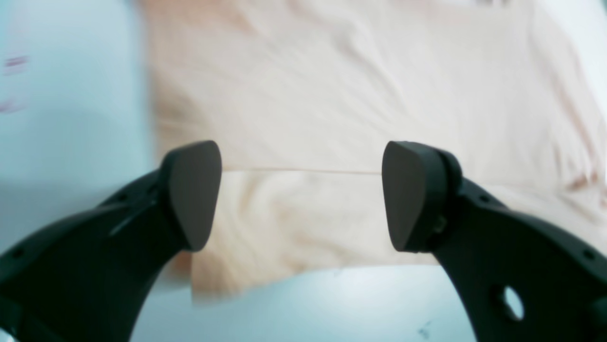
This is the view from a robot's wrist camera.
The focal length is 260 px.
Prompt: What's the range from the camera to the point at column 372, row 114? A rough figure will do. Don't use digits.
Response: two hundred seventy-five millimetres

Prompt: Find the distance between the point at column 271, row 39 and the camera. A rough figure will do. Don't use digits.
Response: two hundred fifty-two millimetres

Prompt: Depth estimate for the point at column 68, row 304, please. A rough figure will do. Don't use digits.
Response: fifty millimetres

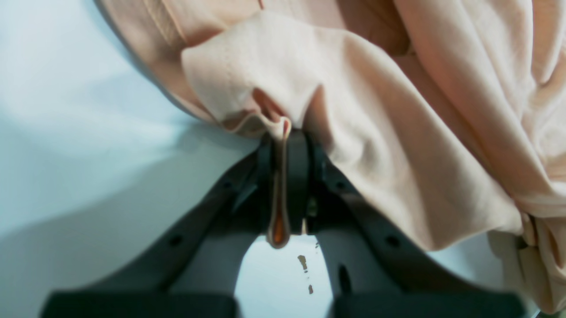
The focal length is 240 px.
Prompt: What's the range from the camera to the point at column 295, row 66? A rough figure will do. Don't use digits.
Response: one hundred five millimetres

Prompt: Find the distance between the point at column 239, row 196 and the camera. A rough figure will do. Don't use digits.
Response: seventy-nine millimetres

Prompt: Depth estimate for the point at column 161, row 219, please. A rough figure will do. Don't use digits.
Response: one hundred two millimetres

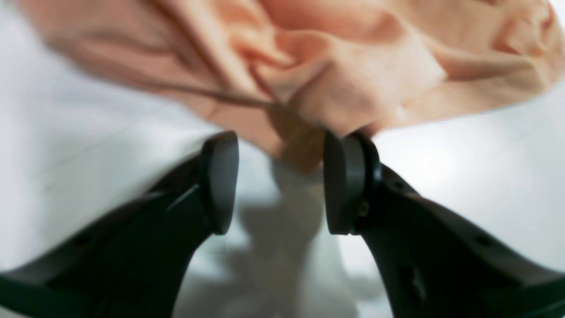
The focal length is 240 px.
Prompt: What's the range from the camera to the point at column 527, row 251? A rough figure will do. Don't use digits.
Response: one hundred twenty-seven millimetres

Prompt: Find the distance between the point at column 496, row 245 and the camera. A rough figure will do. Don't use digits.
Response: fifty-five millimetres

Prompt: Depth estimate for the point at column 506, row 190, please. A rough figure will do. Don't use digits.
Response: one hundred thirty-four millimetres

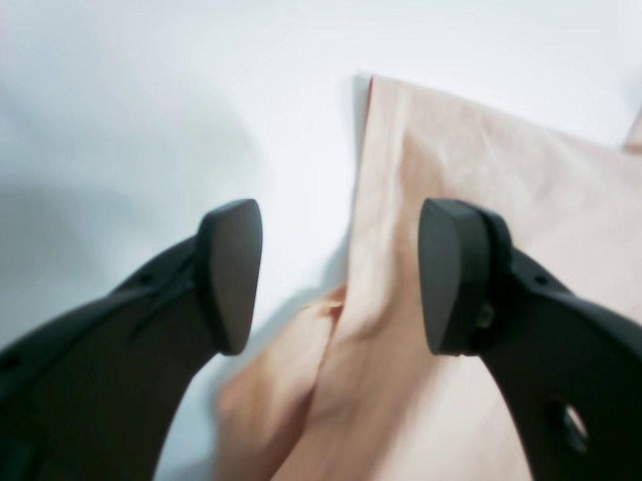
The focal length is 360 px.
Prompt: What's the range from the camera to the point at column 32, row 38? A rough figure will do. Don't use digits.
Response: one hundred ninety millimetres

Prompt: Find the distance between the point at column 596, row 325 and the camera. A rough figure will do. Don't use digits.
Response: fifty-seven millimetres

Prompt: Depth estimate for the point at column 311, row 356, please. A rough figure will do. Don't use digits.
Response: one hundred eighty-two millimetres

